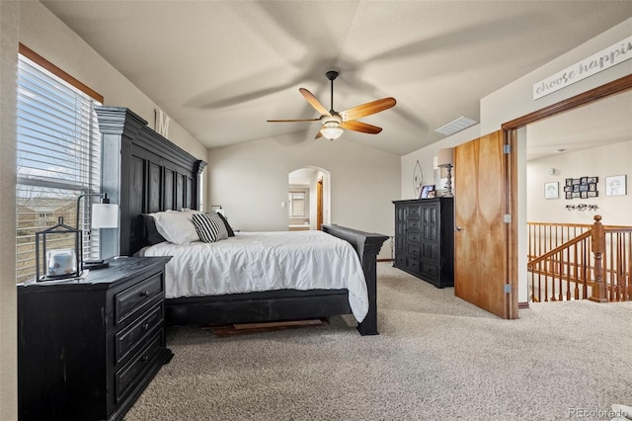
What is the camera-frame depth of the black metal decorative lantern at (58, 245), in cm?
152.1
